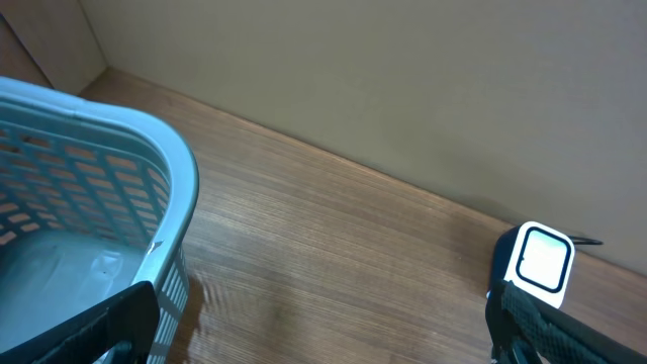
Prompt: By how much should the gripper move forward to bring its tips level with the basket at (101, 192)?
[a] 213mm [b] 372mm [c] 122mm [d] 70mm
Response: a

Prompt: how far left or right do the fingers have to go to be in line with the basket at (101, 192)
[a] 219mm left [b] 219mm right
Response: a

